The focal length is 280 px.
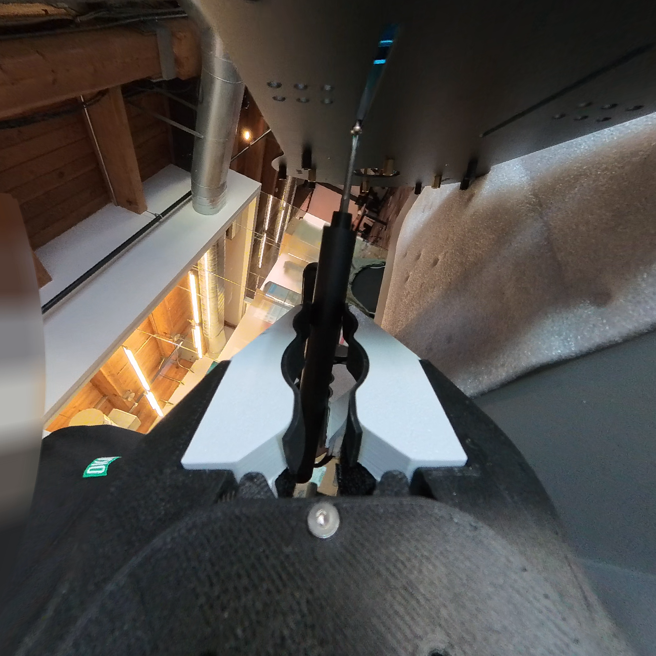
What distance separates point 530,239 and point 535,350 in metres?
0.057

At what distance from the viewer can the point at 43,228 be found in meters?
2.315

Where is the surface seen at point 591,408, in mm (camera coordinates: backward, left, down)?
(-77, -73, 22)

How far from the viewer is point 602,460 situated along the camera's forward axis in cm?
6.9

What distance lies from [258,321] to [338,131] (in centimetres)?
276.6

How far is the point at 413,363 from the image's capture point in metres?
0.093

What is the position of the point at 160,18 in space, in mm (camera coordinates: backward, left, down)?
(-2009, 1223, -2258)

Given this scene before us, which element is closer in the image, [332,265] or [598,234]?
[598,234]

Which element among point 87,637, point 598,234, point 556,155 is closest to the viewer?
point 87,637

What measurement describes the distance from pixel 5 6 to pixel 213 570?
261.9 cm

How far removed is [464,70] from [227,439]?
114 millimetres

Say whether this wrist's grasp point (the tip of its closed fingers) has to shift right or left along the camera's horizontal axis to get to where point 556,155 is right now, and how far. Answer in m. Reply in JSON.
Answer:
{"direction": "right", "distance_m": 0.109}

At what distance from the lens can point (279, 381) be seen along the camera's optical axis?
0.281 ft

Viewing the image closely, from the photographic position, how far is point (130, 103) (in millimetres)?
2522

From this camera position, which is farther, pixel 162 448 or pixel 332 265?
pixel 332 265

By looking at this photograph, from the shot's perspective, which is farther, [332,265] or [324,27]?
[332,265]

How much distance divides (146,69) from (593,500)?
9.903 ft

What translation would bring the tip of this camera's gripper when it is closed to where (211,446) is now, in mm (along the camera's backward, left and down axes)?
(86, 27, 42)

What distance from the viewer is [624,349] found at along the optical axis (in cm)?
7.5

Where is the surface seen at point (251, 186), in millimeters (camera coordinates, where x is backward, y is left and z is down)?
(-3768, 1050, -1939)

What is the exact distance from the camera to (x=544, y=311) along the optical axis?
10.1 centimetres

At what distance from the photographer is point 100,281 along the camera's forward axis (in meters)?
2.386

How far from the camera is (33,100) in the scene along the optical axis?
4.742 feet

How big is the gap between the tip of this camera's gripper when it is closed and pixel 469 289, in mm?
82

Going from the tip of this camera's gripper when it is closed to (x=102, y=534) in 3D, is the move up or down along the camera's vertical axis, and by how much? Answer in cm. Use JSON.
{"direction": "down", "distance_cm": 5.2}

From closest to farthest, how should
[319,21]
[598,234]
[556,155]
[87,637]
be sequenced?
[87,637] → [319,21] → [598,234] → [556,155]

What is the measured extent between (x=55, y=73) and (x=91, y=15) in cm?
54.2
